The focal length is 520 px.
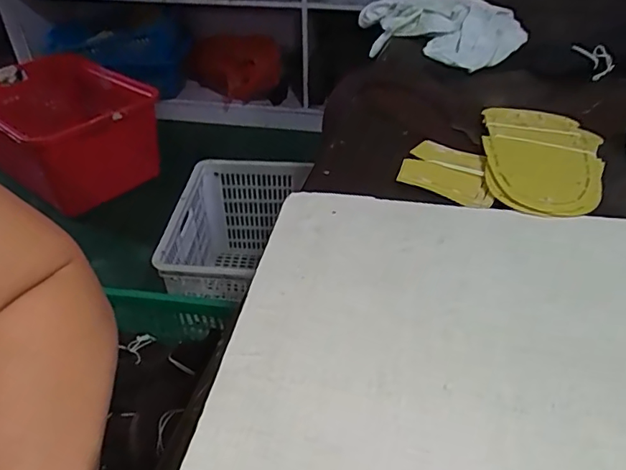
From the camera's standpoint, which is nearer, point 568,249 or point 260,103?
point 568,249

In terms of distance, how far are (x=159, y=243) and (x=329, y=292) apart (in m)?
0.840

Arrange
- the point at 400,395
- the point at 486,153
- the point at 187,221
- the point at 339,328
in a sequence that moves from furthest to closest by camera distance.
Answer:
the point at 187,221 > the point at 486,153 > the point at 339,328 > the point at 400,395

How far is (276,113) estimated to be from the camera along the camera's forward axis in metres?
2.265

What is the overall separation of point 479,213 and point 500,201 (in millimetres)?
21

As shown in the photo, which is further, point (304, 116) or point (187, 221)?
point (304, 116)

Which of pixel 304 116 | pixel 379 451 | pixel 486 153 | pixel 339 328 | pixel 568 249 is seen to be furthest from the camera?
pixel 304 116

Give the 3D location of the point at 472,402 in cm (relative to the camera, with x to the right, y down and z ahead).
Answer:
(8.7, 9.2, 28.6)

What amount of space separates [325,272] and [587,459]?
18.7 centimetres

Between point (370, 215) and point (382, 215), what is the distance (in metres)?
0.011

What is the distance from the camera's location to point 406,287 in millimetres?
359

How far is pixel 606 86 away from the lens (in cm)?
70.0

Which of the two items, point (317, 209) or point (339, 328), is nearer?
point (339, 328)

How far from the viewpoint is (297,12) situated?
2.045 m

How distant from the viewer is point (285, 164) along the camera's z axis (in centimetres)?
137.0

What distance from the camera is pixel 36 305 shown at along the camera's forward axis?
25.2 centimetres

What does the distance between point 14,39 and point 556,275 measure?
2.412 meters

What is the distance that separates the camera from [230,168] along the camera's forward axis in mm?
1398

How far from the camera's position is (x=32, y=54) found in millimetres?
2148

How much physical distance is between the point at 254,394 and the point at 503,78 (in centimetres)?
57.4

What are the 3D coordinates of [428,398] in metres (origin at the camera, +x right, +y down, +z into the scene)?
(0.063, 0.090, 0.287)

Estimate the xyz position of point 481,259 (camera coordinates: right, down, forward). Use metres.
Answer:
(0.121, 0.018, 0.375)

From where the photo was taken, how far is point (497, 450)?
0.860 ft
